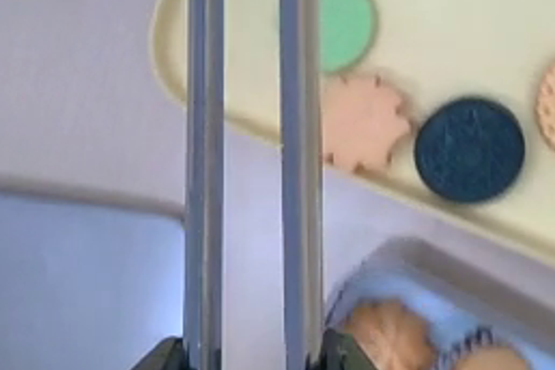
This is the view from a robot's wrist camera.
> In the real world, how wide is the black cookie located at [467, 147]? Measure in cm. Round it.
Around 5 cm, I'd say.
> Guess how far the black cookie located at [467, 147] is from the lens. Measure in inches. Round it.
Close to 14 in.
